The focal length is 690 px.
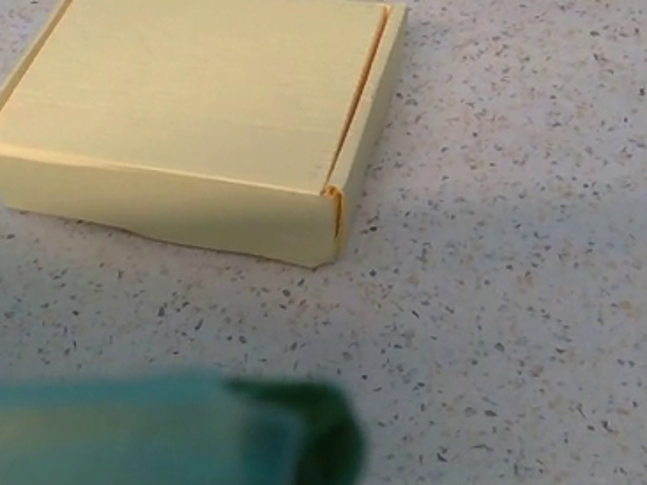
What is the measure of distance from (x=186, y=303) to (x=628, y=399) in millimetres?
155

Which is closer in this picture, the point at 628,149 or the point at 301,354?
the point at 301,354

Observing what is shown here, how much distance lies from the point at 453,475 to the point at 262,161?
121 millimetres

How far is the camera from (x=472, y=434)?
228 millimetres

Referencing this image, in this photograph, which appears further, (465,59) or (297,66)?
(465,59)

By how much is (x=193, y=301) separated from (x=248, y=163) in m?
0.058

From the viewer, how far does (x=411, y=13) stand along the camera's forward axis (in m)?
0.345

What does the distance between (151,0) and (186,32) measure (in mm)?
29

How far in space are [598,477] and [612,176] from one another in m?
0.120

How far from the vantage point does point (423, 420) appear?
0.760 feet

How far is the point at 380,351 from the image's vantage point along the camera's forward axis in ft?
0.808

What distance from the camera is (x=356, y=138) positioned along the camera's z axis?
0.244 metres

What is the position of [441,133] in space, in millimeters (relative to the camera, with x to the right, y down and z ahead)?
(49, -46, 301)

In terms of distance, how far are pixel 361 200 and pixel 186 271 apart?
0.076 metres

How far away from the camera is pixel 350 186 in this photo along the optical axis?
247 mm

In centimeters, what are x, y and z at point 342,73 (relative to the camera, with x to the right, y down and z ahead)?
(0.6, -6.3, 26.5)

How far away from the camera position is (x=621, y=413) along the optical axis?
0.756ft

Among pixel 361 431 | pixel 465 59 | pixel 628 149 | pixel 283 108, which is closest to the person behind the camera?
pixel 361 431

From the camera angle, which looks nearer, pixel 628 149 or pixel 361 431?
pixel 361 431

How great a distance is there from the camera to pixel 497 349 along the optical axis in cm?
24.5

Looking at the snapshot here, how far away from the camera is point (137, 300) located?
10.34 inches

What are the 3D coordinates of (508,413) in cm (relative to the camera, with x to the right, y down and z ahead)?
(6.0, 5.6, 23.2)

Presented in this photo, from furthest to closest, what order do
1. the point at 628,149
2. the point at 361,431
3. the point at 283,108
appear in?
1. the point at 628,149
2. the point at 283,108
3. the point at 361,431
